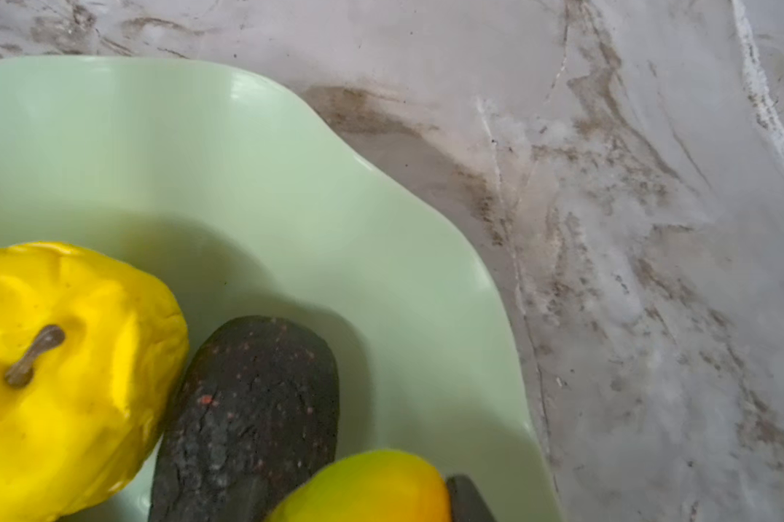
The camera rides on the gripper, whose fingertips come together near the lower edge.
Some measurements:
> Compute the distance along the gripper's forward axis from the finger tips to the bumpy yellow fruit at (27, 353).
2.1 cm
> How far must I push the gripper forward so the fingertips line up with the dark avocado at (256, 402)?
3.1 cm
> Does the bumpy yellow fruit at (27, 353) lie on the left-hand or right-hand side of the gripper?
Left
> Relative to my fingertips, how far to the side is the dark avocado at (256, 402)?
Left 2.3 cm
